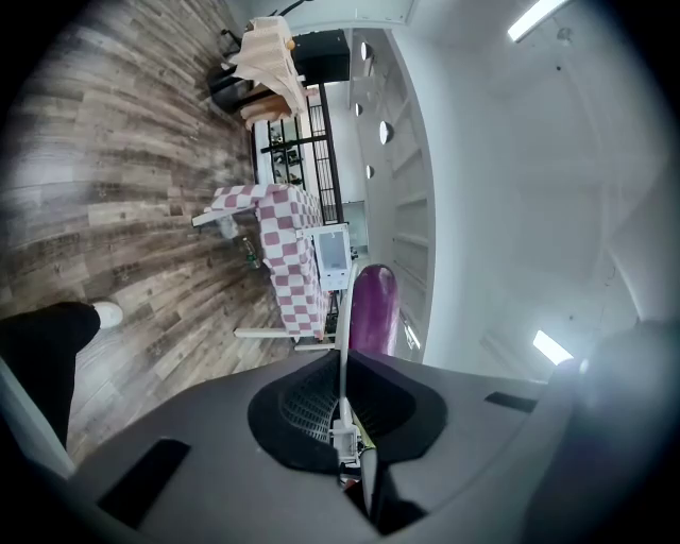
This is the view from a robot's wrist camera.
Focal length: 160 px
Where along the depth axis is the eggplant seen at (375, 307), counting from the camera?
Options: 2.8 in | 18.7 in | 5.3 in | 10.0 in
5.3 in
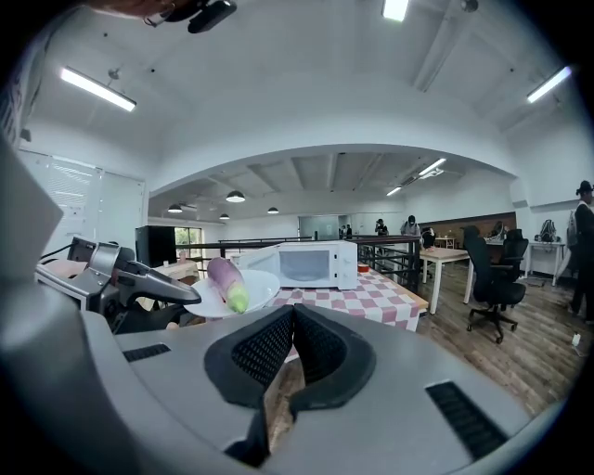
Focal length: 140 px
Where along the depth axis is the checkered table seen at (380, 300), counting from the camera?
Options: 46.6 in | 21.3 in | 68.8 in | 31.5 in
21.3 in
